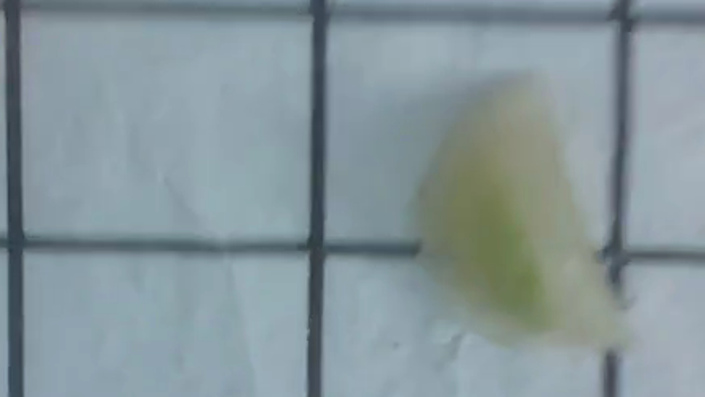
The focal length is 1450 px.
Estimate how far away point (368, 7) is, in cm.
22.8
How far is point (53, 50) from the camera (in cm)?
22.7
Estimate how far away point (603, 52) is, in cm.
23.1
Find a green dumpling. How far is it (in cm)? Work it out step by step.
Pixel: (511, 225)
Edge pixels: (461, 110), (544, 345)
Span in the image = sqrt((544 - 461)^2 + (345 - 110)^2) = 249 px
Physical span ≈ 4.1 cm
Distance from the camera = focal length * physical span / span in the image = 1450 * 4.1 / 249 = 23.9 cm
